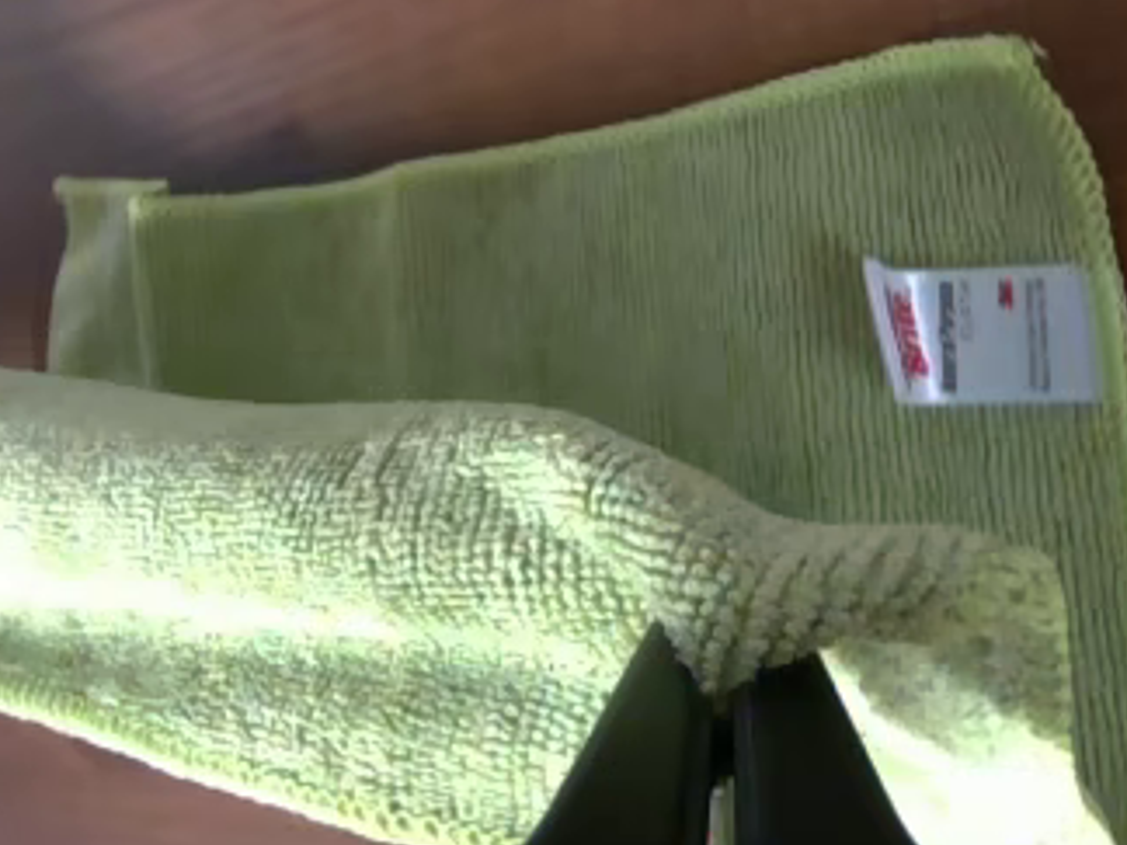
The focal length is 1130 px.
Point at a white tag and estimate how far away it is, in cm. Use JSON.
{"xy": [986, 325], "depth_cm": 17.4}
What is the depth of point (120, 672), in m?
0.165
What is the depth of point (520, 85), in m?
0.230
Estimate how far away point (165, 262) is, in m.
0.282
